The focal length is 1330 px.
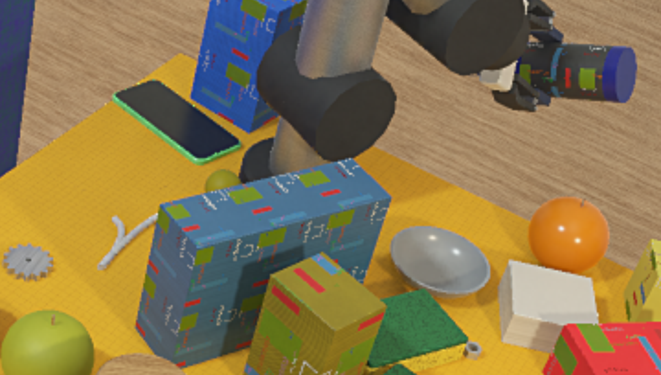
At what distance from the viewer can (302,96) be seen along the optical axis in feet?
4.22

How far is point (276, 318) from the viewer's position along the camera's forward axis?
1.10m

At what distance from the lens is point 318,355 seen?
3.537ft

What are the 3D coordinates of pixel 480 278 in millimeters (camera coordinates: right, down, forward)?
(148, 91, 1341)

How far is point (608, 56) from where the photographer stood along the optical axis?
147.8 centimetres

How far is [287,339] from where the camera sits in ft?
3.61

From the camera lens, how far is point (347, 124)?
1.30m

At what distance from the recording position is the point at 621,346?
4.040 feet

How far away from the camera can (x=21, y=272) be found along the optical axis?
1.20m

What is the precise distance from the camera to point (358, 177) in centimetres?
120.3
